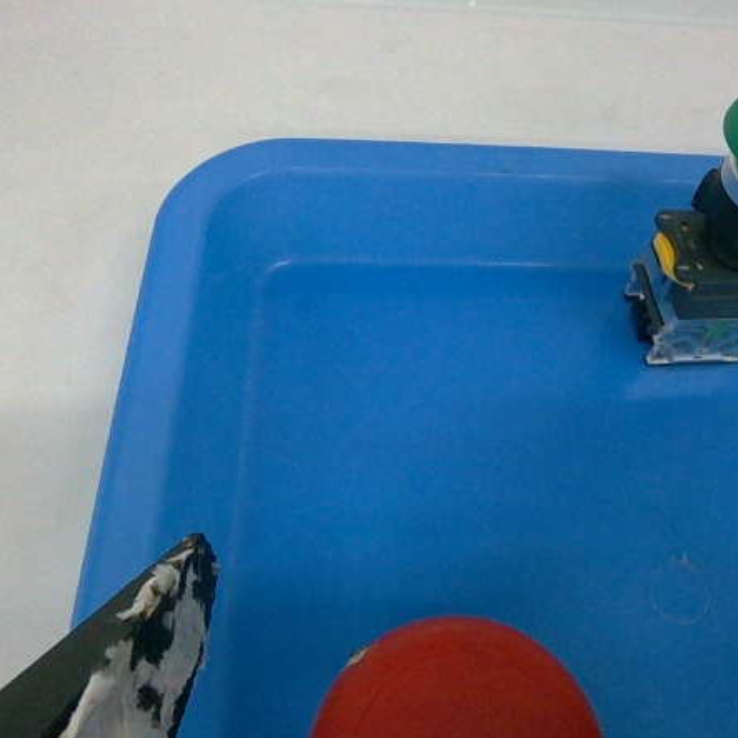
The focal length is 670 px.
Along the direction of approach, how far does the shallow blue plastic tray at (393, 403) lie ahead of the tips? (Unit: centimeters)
8.4
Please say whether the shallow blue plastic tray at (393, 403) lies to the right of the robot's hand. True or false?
false
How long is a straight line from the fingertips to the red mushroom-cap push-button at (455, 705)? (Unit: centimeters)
2.6
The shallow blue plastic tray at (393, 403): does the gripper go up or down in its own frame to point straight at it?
down
